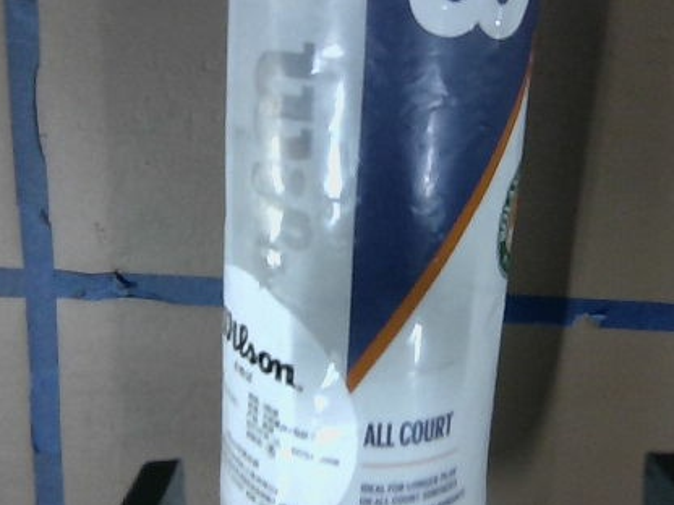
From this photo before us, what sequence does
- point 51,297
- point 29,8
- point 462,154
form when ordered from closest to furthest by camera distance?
1. point 462,154
2. point 29,8
3. point 51,297

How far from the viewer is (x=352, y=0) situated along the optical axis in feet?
0.486

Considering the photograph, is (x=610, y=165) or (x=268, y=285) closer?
(x=268, y=285)

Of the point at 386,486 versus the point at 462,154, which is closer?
the point at 462,154

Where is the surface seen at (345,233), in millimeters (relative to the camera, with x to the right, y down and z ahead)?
(2, -4, 163)

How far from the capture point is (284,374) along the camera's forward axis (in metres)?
0.177

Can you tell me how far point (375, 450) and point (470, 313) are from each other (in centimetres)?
3.9

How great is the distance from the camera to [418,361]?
171 mm

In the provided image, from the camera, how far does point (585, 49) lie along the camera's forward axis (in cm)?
21.6

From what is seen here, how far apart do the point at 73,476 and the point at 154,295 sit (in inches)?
2.99

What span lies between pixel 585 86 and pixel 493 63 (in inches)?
3.05

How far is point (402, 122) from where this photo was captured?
0.506 ft

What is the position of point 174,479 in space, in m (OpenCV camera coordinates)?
(-0.030, 0.042, 0.142)

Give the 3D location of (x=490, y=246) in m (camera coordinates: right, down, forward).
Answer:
(0.035, -0.001, 0.173)

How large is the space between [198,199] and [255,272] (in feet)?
0.221

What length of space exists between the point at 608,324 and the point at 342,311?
115mm

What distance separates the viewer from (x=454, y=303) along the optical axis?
17.0 cm

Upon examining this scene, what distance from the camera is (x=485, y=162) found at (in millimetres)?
162

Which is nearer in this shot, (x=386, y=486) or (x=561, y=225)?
(x=386, y=486)

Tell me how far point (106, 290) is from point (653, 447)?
0.626 ft

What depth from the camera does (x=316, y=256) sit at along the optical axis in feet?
0.544

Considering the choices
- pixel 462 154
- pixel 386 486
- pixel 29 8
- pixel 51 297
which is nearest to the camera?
pixel 462 154

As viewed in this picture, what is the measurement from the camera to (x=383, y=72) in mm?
151
